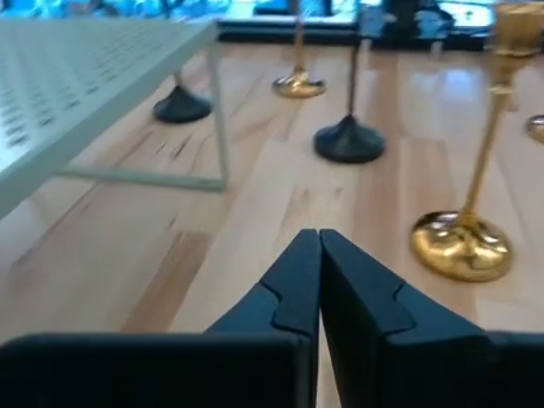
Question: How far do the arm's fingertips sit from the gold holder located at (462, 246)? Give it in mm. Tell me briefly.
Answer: Something like 209 mm.

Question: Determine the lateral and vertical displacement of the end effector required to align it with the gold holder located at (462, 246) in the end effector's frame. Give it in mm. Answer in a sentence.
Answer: Go 112 mm right and 85 mm down.

